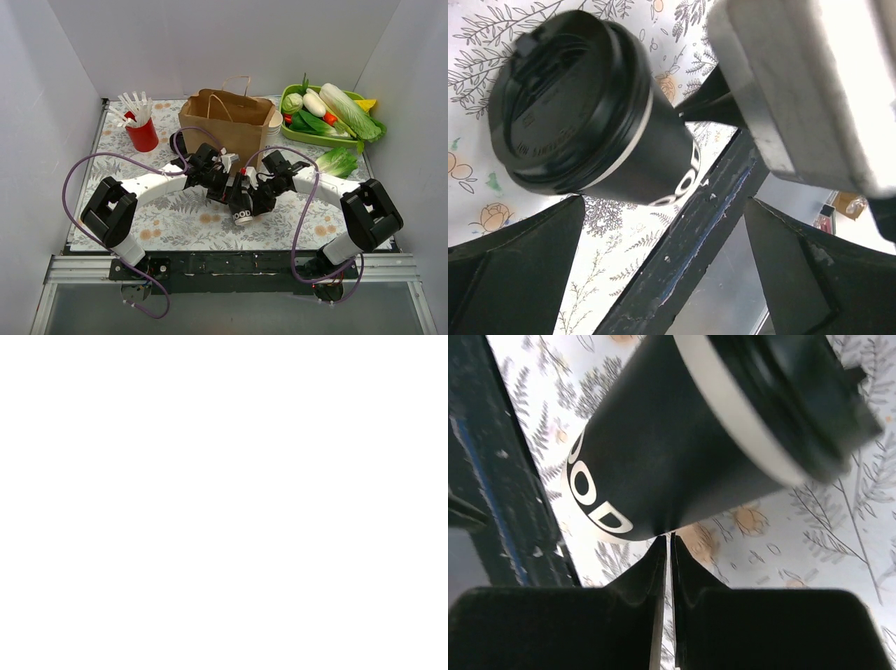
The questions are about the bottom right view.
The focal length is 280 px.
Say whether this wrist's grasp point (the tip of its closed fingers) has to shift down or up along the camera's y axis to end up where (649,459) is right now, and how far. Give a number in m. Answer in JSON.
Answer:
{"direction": "up", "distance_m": 0.034}

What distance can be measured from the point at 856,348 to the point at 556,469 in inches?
7.92

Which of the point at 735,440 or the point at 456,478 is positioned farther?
the point at 456,478

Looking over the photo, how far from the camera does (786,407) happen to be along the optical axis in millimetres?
61

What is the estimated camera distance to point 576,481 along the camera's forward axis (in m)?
0.121

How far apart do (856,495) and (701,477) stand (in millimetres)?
97

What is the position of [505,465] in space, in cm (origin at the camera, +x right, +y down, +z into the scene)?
(-14.8, -3.5, 24.1)

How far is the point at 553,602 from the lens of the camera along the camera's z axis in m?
0.033

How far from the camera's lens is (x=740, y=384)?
0.061 m

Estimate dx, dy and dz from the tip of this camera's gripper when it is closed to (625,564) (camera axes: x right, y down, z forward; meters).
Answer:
(-0.034, 0.026, 0.060)

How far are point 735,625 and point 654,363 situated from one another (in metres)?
0.073

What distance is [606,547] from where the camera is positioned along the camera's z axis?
0.213 meters

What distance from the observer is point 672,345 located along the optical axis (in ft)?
0.233

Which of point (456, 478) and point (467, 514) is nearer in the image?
point (467, 514)

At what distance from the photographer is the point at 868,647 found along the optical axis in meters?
0.031

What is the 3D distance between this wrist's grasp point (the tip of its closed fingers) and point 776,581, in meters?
0.071

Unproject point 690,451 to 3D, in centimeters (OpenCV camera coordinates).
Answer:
(0.5, -1.6, 8.0)

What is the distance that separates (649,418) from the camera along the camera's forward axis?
0.084 meters

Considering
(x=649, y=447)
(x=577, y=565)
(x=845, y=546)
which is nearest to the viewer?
(x=649, y=447)

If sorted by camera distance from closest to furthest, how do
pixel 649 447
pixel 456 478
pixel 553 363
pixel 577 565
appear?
pixel 649 447
pixel 553 363
pixel 577 565
pixel 456 478

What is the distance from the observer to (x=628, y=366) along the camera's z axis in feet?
0.309

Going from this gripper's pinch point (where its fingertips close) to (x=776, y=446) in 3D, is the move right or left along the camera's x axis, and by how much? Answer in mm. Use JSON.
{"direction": "right", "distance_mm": 27}

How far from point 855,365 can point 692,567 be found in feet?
0.387

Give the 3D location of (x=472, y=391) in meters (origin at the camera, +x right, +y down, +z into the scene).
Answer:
(-0.173, -0.098, 0.235)

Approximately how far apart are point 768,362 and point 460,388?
0.284 metres

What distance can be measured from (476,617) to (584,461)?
0.090 metres
